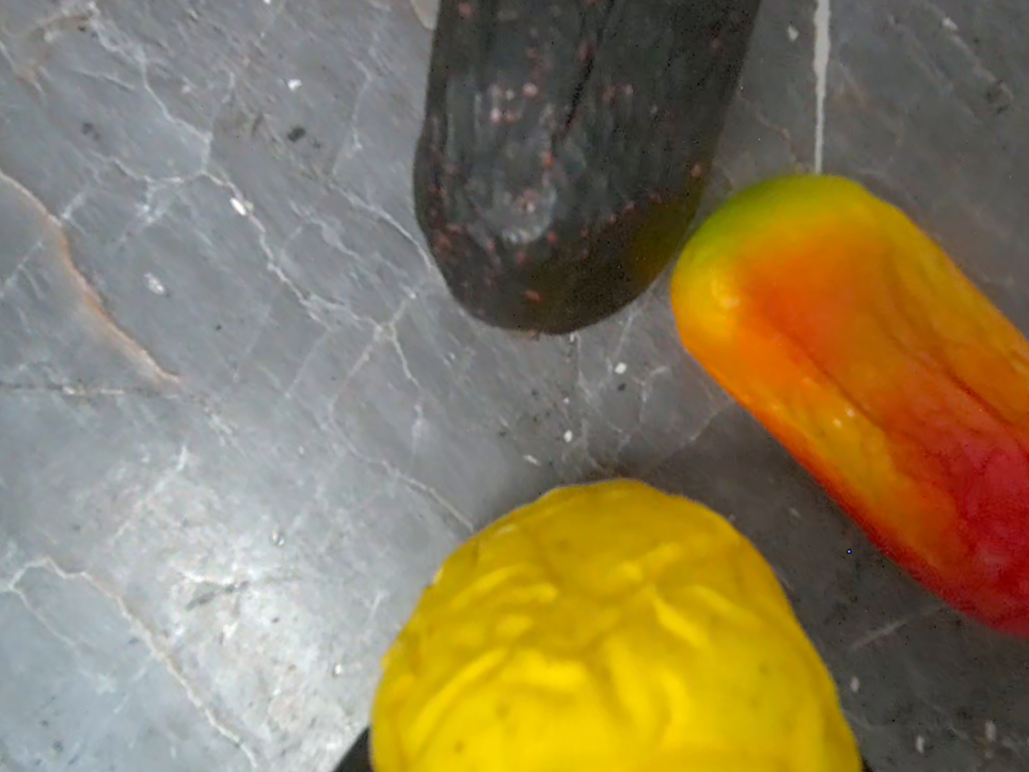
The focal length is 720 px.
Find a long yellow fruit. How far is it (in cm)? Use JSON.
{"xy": [616, 760], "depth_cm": 6.0}
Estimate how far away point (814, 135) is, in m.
0.133
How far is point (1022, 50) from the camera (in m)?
0.136
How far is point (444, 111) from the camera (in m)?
0.095
